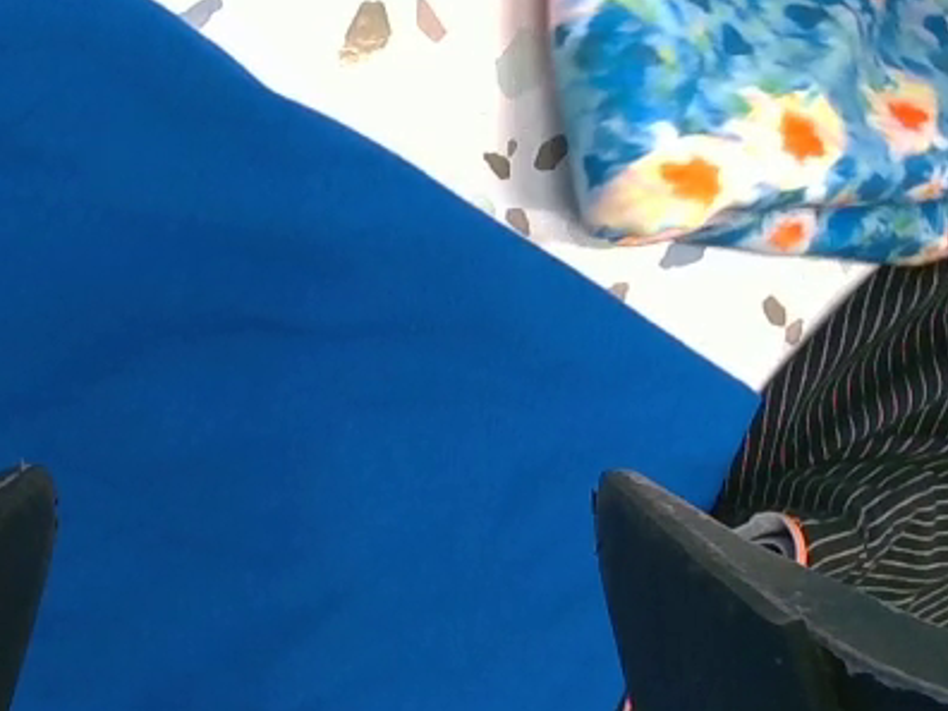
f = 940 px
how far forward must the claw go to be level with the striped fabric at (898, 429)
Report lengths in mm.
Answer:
The axial distance from the jaws to the striped fabric is 108 mm.
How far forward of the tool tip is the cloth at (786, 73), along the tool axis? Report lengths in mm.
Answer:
In the gripper's forward direction, the gap from the tips to the cloth at (786, 73) measures 144 mm.
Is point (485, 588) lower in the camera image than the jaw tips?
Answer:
Yes.
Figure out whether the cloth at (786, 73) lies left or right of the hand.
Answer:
Measured against the claw, the cloth at (786, 73) lies right.
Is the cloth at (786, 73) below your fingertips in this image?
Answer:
No.
